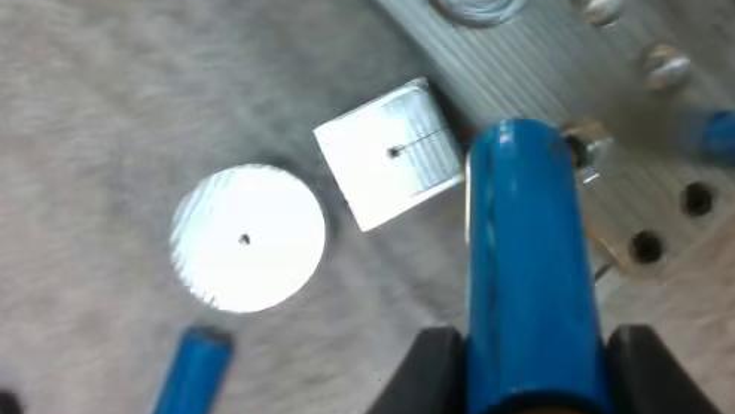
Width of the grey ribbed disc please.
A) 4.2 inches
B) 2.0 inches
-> B)
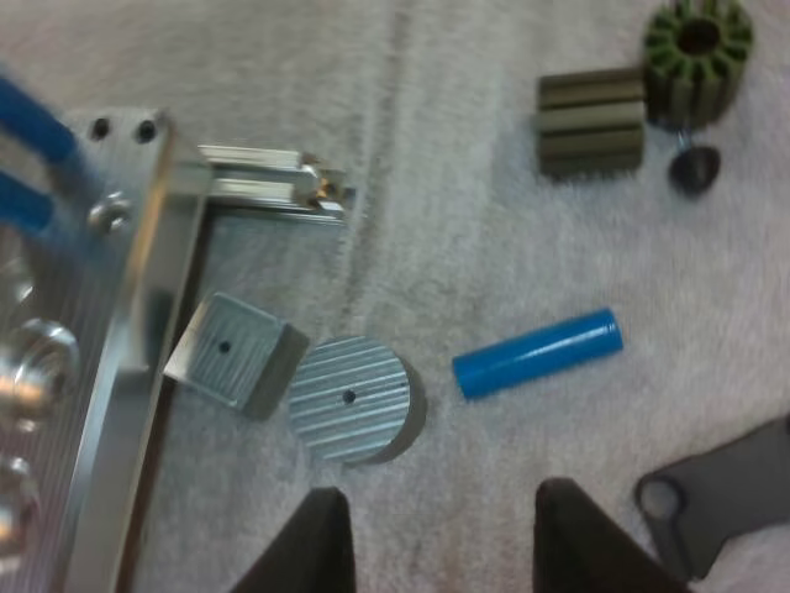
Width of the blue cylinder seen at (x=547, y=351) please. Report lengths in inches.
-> 0.7 inches
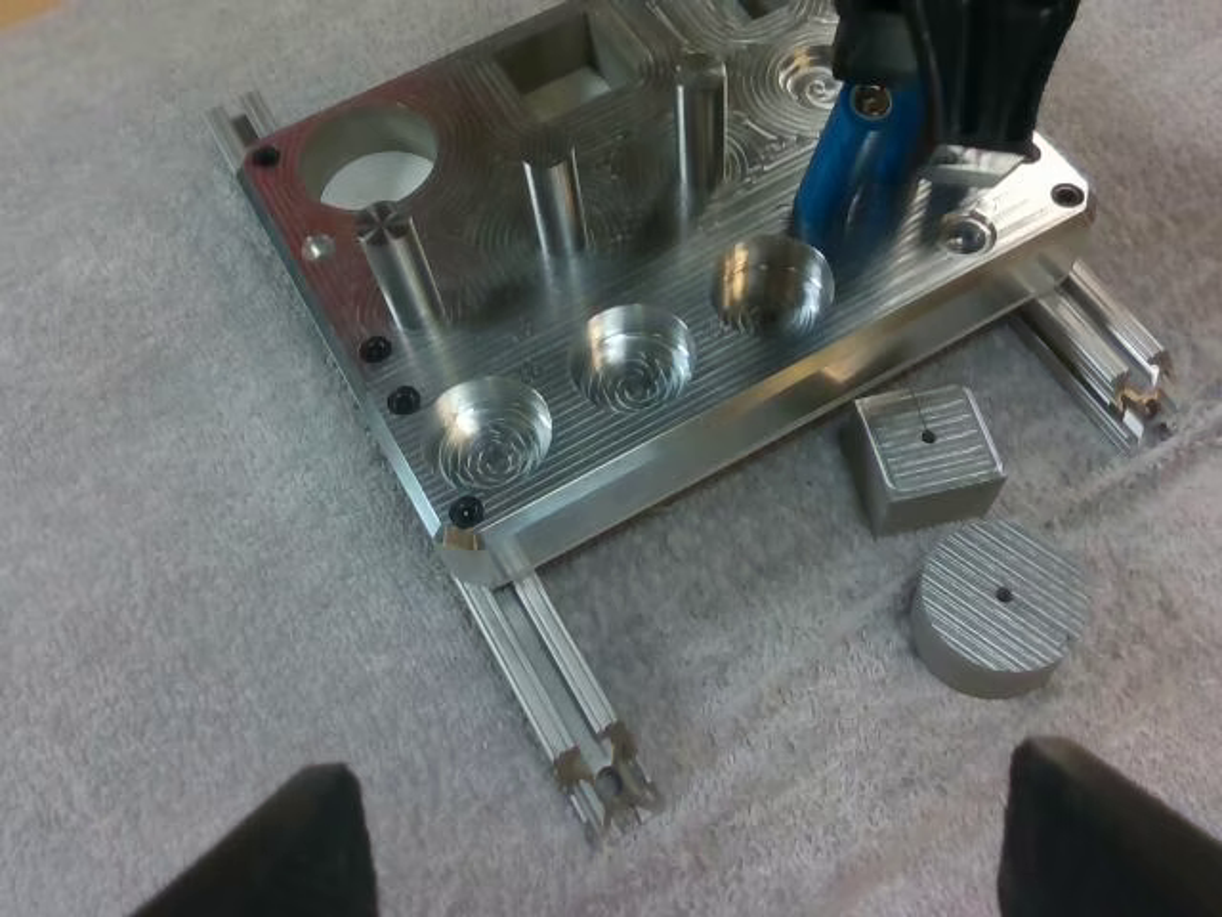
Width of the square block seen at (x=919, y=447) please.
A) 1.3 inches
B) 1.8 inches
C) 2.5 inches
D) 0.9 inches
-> B)
